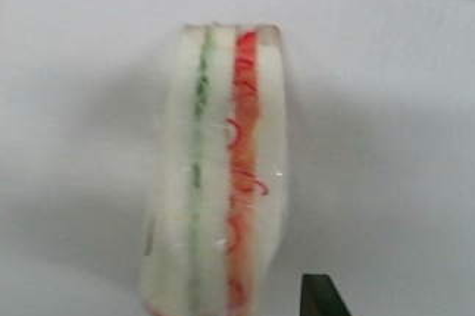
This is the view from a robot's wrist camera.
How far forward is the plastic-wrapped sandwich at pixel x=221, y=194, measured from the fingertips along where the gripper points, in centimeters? The along-axis distance from the fingertips to the plastic-wrapped sandwich at pixel x=221, y=194 works out to 9.5 cm.
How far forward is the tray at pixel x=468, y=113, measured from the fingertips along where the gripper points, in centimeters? The along-axis distance from the fingertips to the tray at pixel x=468, y=113 works out to 12.3 cm.
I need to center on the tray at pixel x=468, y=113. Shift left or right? To reach the tray at pixel x=468, y=113, the hand has to go right.
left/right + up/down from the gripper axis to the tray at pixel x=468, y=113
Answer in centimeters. The sideways and vertical offset from the gripper's axis to the tray at pixel x=468, y=113 is 15.6 cm to the right and 2.5 cm up.
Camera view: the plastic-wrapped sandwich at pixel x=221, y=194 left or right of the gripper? The lateral correction needed for the plastic-wrapped sandwich at pixel x=221, y=194 is to the right.
